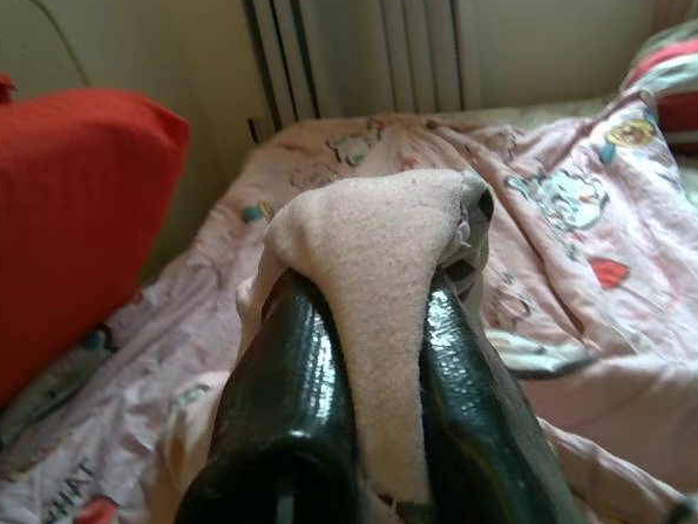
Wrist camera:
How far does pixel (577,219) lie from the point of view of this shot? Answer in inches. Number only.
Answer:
30.8
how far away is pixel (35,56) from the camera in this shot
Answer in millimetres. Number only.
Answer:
893
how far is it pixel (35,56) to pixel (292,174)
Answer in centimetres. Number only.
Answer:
54.4
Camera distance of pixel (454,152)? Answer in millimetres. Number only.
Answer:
1046
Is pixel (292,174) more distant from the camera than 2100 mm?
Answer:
no
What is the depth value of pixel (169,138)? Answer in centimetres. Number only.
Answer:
59.5
